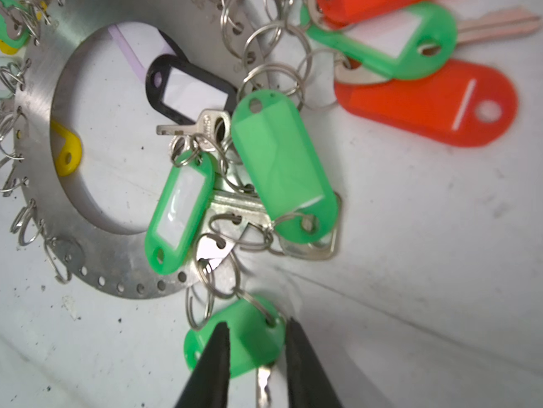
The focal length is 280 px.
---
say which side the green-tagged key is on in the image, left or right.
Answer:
left
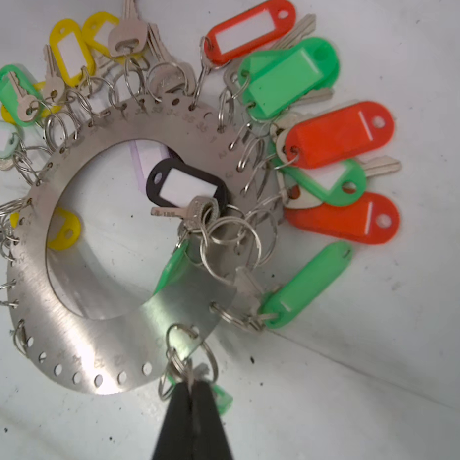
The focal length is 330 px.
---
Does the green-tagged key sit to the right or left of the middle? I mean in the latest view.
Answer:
right
